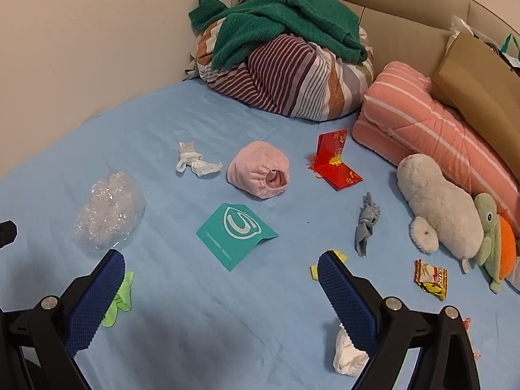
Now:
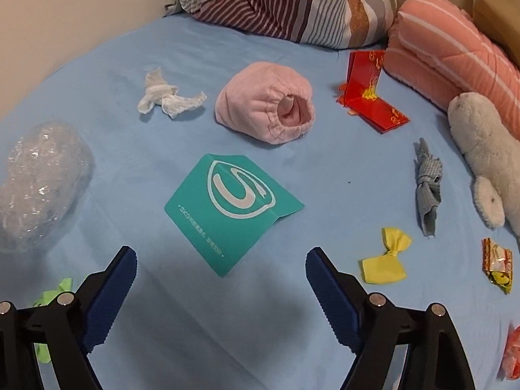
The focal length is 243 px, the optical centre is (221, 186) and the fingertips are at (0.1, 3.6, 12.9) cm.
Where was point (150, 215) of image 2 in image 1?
[186, 236]
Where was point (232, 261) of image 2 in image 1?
[235, 262]
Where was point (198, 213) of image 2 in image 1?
[217, 236]
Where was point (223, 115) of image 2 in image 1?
[232, 178]
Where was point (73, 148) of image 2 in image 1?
[134, 190]
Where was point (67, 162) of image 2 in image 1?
[132, 198]
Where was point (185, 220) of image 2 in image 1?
[209, 239]
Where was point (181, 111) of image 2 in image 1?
[206, 173]
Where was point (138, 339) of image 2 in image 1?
[179, 304]
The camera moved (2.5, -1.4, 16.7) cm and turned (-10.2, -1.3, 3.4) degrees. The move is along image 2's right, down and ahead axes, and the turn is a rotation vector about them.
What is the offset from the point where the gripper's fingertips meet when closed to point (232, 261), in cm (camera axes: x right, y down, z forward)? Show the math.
Same point in image 1: (235, 262)
Lens distortion: small
Without the rotation = (235, 262) rotated by (10.2, 1.3, -3.4) degrees = (243, 216)
Shift in y = 216 − 261 = -45 px
Pixels from centre = 216 − 186 = 30 px
Depth = (focal length × move down − pixels from centre × move ahead) ÷ shift = (243 × (-1.4) − 30 × 16.7) ÷ (-45) = (-340.2 − 501) ÷ (-45) = -841.2 ÷ (-45) = 18.7 cm
Right of the camera ≈ 0.9 cm
Down from the camera ≈ 6.0 cm
Offset = (right, down, depth) − fingertips = (0.9, 6.0, 18.7) − (0.1, 3.6, 12.9) = (0.8, 2.4, 5.8) cm
Would the fingertips close on that exact spot? no
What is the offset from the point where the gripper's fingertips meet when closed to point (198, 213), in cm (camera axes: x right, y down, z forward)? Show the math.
Same point in image 1: (217, 236)
Lens distortion: small
Without the rotation = (217, 236) rotated by (10.2, 1.3, -3.4) degrees = (224, 192)
Shift in x = 224 − 198 = 26 px
Pixels from centre = 224 − 221 = 3 px
Depth = (focal length × move right − pixels from centre × move ahead) ÷ shift = (243 × 2.5 − 3 × 16.7) ÷ 26 = (607.5 − 50.1) ÷ 26 = 557.4 ÷ 26 = 21.4 cm
Right of the camera = (x − centre x) × depth ÷ focal length = (198 − 221) × 21.4 ÷ 243 = -2.0 cm
Down from the camera = (y − centre y) × depth ÷ focal length = (213 − 186) × 21.4 ÷ 243 = 2.4 cm
Offset = (right, down, depth) − fingertips = (-2.0, 2.4, 21.4) − (0.1, 3.6, 12.9) = (-2.1, -1.2, 8.5) cm
Would the fingertips close on that exact spot? no
